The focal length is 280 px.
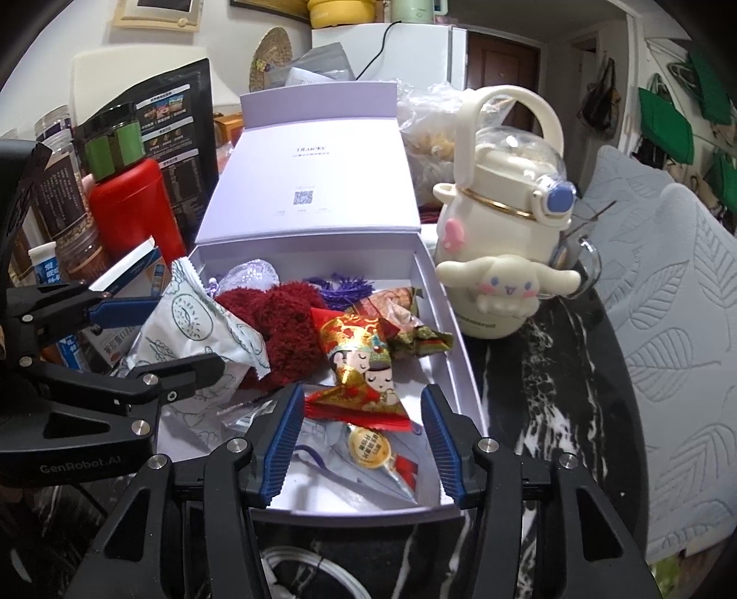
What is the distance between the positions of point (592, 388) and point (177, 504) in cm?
29.2

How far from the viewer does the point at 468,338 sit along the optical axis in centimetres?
23.2

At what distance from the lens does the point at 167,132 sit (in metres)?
0.253

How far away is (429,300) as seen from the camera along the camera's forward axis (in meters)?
0.215

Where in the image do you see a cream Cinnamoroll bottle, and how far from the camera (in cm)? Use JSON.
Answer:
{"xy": [502, 221], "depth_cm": 15.4}

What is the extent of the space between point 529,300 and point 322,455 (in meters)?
0.159

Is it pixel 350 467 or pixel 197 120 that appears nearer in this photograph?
pixel 350 467

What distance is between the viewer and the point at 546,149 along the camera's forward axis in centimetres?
13.7

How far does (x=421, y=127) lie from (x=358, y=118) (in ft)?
0.290

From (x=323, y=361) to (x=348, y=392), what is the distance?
5.2cm

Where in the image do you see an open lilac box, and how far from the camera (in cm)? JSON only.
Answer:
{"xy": [465, 364], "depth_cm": 14.8}

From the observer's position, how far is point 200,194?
32.6 cm

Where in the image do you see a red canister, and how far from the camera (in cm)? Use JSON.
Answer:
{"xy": [129, 208], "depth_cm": 20.9}

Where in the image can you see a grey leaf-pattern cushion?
(668, 323)

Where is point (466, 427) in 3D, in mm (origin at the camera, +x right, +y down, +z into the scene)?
(36, 39, 88)

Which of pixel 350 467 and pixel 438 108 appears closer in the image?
pixel 350 467

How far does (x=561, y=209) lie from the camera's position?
0.439ft

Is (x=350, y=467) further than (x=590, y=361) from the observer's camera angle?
No

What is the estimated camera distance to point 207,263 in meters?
0.257

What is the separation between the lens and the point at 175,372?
0.108 metres

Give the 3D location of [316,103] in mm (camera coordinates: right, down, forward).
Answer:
(-64, -293, 312)
